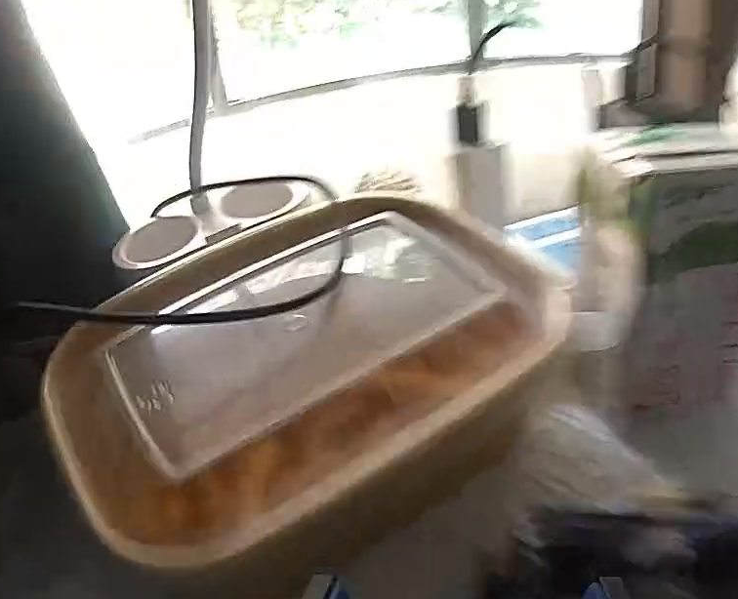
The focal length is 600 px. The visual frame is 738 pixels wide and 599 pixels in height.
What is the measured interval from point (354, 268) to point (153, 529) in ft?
0.349

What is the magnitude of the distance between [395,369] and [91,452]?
89mm

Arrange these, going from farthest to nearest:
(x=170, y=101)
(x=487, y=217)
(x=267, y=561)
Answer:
(x=170, y=101) > (x=487, y=217) > (x=267, y=561)

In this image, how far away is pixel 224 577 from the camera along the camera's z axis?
13.0 centimetres

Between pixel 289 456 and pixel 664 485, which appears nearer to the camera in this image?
pixel 289 456

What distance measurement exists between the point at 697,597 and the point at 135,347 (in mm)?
186

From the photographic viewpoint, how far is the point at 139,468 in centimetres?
14.6

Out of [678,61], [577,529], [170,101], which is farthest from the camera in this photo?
[170,101]

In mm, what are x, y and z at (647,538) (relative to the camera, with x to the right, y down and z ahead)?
(83, 69, 155)

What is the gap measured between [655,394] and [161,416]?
16.4 cm

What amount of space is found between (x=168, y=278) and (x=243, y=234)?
3.4cm

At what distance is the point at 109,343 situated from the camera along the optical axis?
0.182 m

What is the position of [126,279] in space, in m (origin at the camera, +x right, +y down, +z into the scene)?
(-0.094, -0.012, 0.221)

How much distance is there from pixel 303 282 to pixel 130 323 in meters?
0.058

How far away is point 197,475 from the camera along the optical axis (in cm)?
14.4

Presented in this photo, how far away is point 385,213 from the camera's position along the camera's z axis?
0.228 meters

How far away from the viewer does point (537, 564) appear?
0.505 feet

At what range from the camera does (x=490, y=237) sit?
21.3 cm

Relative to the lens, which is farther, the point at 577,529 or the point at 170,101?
the point at 170,101

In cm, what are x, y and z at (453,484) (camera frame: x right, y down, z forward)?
(2.6, 5.7, 18.0)

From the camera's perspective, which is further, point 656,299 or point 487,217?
point 487,217

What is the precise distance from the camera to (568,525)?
6.22 inches

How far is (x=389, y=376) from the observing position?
0.547ft
